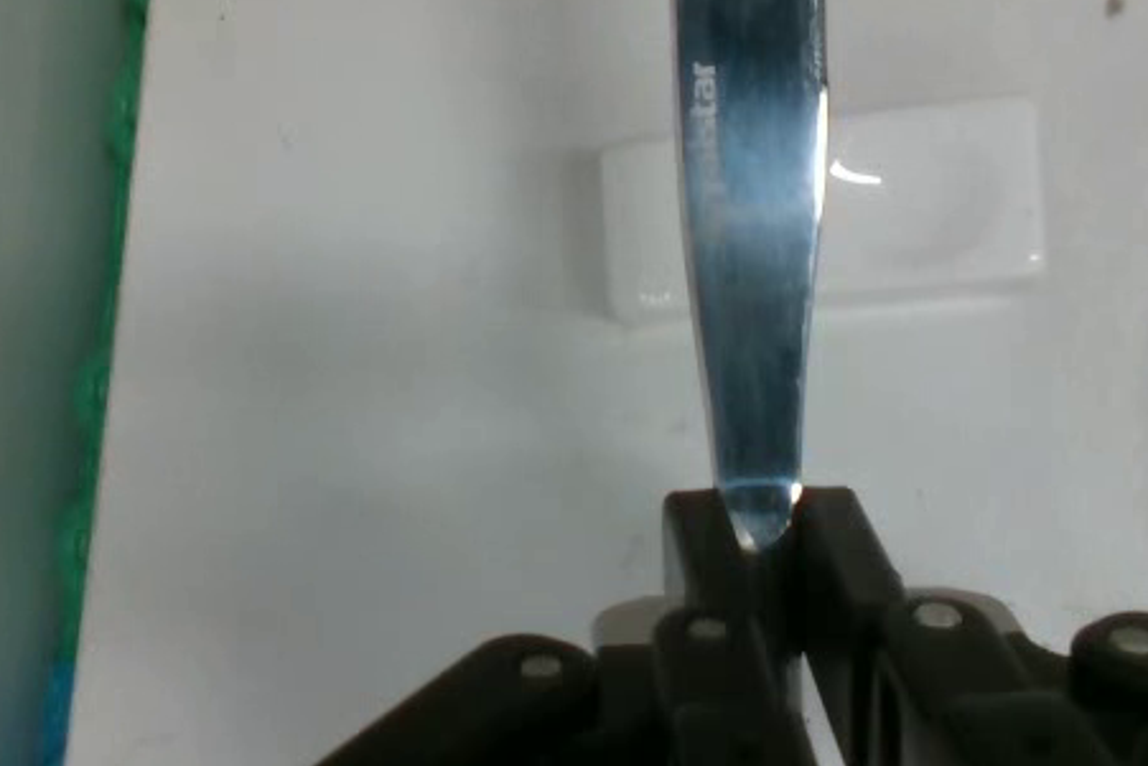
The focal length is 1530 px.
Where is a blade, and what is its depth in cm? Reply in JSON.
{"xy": [752, 44], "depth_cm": 17.9}
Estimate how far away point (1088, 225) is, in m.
0.267
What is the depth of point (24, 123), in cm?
50.5
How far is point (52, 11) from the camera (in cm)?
51.4
